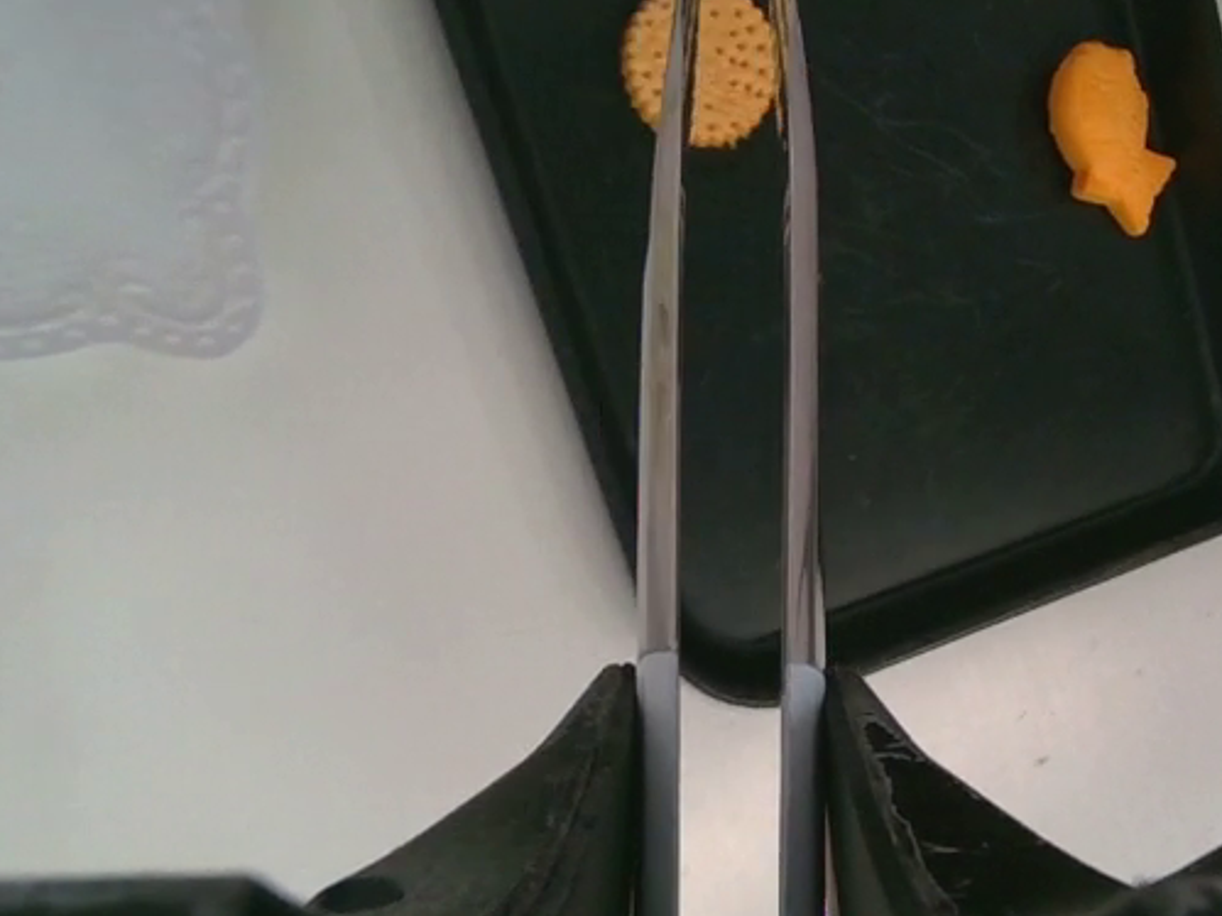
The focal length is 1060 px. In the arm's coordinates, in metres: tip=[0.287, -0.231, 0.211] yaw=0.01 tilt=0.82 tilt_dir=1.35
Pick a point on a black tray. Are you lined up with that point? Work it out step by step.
Black tray: at (1054, 356)
Where the gripper would land if it went straight down: (595, 567)
Offset right in the picture ≈ 0.161 m
Offset up in the picture ≈ 0.070 m
Picture right, in the arm's axes = (cos(yaw), sin(yaw)) = (cos(0.01), sin(0.01)) = (1.000, 0.010)
Picture up, in the arm's axes = (-sin(yaw), cos(yaw)) = (-0.010, 1.000)
Move = offset right × picture right + offset up × picture up = 0.161 × (1.000, 0.010) + 0.070 × (-0.010, 1.000) = (0.160, 0.072) m
Target = tip + move = (0.287, -0.231) + (0.160, 0.072) = (0.447, -0.159) m
Distance to move = √(0.160² + 0.072²) = 0.175 m
Lined up (within 0.02 m)? 0.175 ≥ 0.02, so no
